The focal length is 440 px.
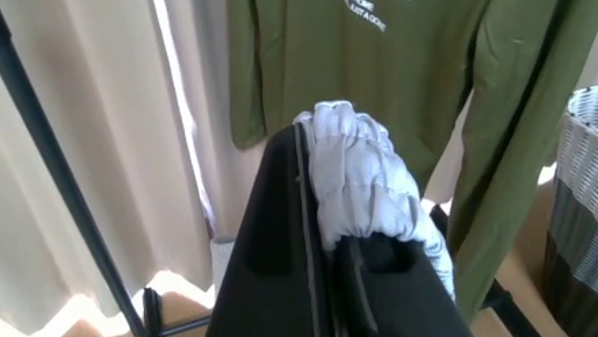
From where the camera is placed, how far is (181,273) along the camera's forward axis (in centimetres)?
102.2

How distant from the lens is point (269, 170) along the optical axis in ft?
0.363

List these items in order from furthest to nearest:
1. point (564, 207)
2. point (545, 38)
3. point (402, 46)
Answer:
point (564, 207)
point (402, 46)
point (545, 38)

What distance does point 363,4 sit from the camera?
0.457 metres

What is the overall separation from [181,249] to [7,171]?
1.215 ft

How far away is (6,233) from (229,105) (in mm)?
463

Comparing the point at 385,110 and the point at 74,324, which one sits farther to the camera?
the point at 74,324

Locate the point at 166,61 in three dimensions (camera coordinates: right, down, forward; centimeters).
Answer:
(-19.0, -15.3, 62.3)

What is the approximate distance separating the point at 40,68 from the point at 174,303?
0.616 metres

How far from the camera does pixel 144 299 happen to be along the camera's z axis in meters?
0.996

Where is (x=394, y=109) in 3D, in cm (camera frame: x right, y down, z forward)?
(10.4, -6.5, 49.2)

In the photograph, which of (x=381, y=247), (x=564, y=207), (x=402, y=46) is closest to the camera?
(x=381, y=247)

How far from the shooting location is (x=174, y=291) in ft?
3.374

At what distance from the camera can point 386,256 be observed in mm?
89

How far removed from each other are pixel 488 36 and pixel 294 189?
0.313 metres

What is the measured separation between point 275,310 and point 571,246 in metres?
0.924

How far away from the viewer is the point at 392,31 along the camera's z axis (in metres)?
0.448

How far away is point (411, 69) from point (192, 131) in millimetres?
399

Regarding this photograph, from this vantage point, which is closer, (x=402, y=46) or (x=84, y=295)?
(x=402, y=46)

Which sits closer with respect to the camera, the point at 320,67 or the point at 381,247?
the point at 381,247

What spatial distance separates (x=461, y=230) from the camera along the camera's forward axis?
1.708ft

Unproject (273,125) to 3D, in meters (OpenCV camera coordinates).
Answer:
(-0.041, -0.067, 0.689)

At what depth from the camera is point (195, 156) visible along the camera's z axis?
77.0cm
